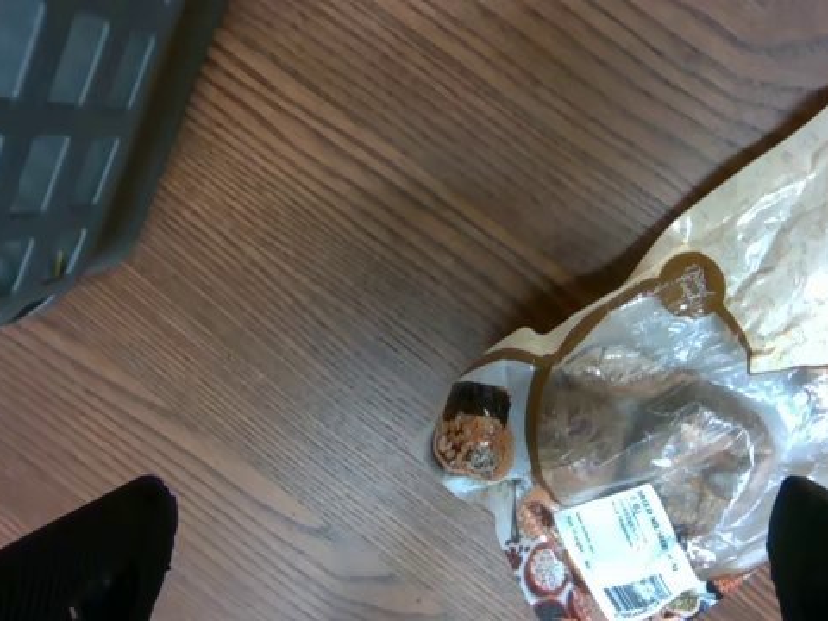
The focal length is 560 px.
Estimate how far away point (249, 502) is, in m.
0.274
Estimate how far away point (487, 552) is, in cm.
25.4
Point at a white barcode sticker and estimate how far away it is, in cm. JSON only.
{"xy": [627, 554], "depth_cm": 20.9}
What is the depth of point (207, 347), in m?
0.260
